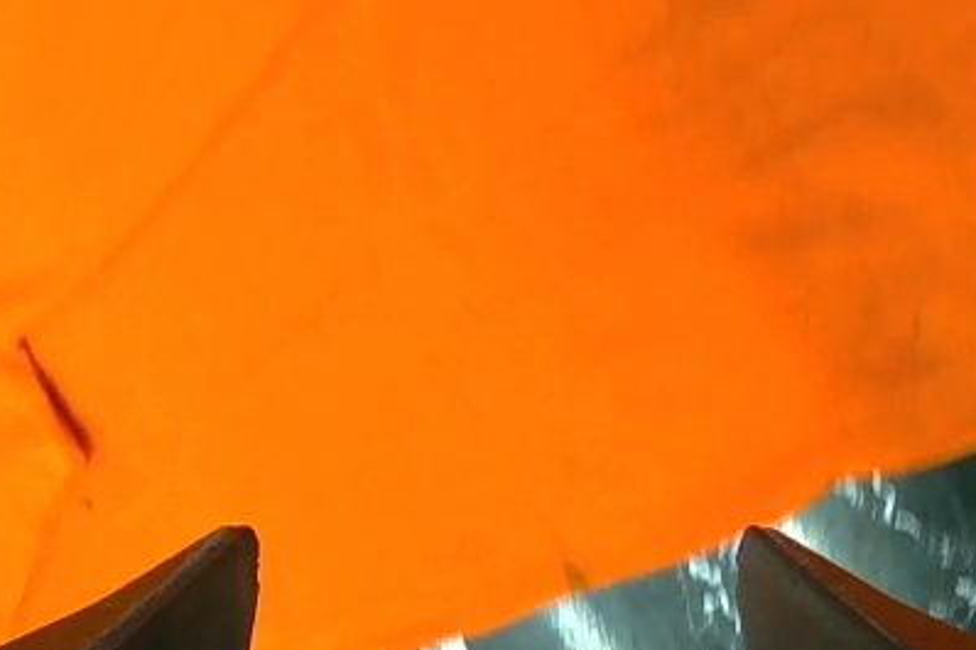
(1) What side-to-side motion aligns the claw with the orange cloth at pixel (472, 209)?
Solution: 0.8cm to the left
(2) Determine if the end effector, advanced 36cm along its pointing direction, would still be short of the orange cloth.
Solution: No
